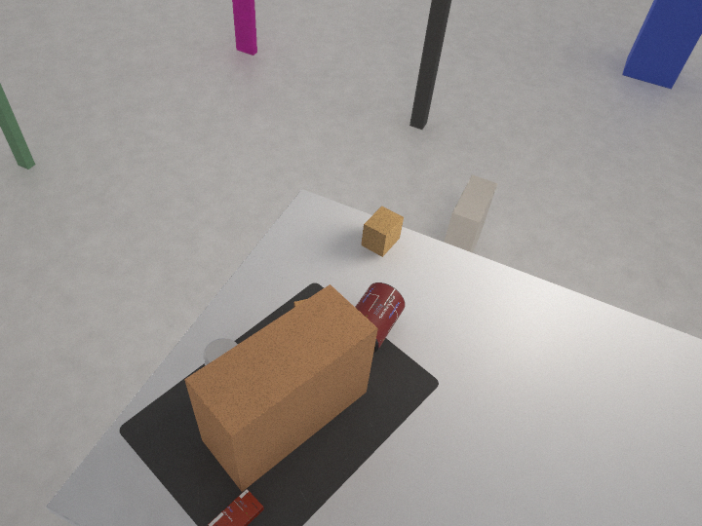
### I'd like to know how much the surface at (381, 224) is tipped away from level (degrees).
0 degrees

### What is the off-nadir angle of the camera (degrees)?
41 degrees

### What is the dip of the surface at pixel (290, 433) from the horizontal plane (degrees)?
90 degrees

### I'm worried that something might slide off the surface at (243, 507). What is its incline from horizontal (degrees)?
0 degrees

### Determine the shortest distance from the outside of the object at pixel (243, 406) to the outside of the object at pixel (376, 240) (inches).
9.8 inches

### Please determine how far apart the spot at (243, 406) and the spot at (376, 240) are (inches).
19.8 inches

